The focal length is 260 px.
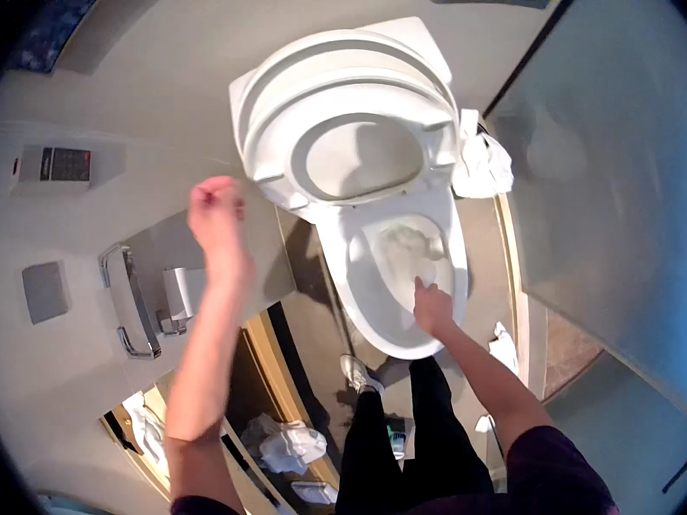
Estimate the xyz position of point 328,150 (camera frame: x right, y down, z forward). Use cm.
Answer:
(-2.8, -18.1, 42.3)

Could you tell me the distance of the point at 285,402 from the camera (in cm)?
93.8

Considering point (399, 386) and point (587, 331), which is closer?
point (587, 331)

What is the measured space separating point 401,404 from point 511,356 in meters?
0.607

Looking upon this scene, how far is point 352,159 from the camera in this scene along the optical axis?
0.471 meters

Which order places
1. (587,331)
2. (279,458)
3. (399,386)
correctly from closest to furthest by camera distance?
(587,331)
(279,458)
(399,386)

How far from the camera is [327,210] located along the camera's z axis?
0.643 metres

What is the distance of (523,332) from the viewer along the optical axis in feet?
3.107

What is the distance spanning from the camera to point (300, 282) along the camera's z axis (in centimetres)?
146.9

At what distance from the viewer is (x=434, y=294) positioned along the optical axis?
54.8 centimetres

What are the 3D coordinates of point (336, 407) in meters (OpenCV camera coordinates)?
(-0.047, 0.770, 1.203)

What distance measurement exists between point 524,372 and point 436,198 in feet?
3.305

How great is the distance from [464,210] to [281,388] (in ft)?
3.491

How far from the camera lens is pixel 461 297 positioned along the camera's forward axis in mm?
659

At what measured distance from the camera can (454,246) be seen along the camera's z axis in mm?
637

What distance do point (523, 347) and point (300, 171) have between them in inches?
46.37

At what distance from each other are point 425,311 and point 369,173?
1.030 ft

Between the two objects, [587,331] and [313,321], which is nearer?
[587,331]

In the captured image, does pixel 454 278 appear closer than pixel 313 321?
Yes

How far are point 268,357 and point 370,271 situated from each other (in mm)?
506

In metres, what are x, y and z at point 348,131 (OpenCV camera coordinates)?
(0.005, -0.195, 0.377)

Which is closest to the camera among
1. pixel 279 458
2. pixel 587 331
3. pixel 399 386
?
pixel 587 331

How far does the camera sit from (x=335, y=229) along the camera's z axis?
68.3 centimetres
